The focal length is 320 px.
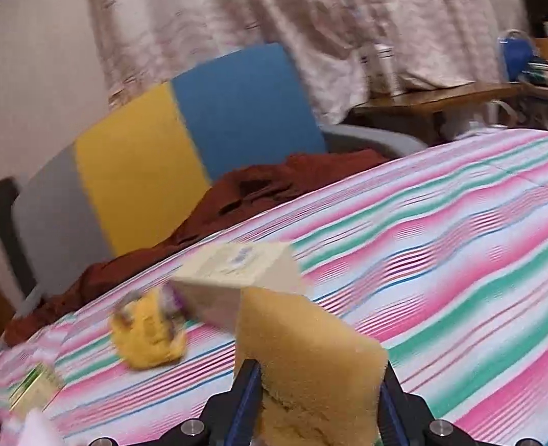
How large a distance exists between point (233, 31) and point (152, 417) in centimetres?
120.3

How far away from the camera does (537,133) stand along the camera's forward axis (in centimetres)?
39.1

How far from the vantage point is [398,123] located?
2.843 feet

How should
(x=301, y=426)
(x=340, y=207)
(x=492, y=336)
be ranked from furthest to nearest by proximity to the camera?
(x=340, y=207) > (x=492, y=336) > (x=301, y=426)

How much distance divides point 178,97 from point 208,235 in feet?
2.036

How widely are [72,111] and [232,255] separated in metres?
1.215

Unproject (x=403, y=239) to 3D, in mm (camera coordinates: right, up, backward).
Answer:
(112, -12, -258)

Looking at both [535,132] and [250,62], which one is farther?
[250,62]

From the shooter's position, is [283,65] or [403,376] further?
[283,65]

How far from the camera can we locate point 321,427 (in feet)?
0.290

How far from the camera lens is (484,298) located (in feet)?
0.534

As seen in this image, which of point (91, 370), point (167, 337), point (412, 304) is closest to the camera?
point (412, 304)

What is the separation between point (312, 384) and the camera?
0.093 meters

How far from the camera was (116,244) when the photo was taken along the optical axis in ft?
3.030

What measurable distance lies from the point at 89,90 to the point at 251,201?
0.957m

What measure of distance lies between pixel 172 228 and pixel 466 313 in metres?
0.886

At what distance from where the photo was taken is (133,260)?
468mm

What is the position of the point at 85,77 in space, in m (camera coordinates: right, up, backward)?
(-0.755, 0.610, -0.994)

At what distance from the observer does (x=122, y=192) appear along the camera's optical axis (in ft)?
2.952

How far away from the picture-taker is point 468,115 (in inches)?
31.92

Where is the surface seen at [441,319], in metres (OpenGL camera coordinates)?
(0.101, -0.056, -0.164)

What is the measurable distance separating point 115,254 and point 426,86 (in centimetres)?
119.9
